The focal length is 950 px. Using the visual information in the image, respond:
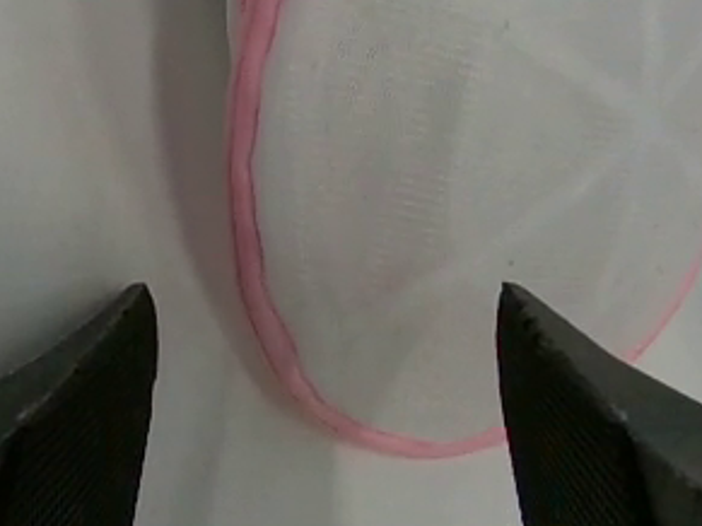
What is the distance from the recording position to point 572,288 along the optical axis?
0.635 feet

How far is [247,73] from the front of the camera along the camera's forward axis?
5.57 inches

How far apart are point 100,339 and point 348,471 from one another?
0.085m

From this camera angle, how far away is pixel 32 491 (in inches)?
3.56

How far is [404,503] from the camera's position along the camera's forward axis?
20.6 centimetres

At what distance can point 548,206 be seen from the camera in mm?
180

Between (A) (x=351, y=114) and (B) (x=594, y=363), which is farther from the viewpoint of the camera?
(A) (x=351, y=114)

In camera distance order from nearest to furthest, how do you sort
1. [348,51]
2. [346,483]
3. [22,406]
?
[22,406]
[348,51]
[346,483]

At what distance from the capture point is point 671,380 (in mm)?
351

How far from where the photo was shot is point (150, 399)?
0.467 ft

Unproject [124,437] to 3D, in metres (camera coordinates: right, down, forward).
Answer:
(-0.030, 0.023, 0.127)

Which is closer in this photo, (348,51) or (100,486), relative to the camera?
(100,486)

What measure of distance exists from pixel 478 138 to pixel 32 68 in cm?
7.5

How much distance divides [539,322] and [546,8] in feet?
0.208

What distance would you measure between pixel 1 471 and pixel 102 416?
0.033 meters

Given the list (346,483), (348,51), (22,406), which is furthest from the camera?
(346,483)

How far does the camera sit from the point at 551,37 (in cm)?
16.4

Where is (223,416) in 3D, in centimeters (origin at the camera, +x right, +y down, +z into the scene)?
(-2.2, 2.6, 16.6)

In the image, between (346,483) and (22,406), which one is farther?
(346,483)

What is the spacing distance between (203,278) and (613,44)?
0.087 m

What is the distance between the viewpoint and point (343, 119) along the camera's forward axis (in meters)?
0.150

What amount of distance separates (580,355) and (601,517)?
0.025 m

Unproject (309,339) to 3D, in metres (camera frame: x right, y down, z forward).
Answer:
(-0.007, 0.013, 0.172)
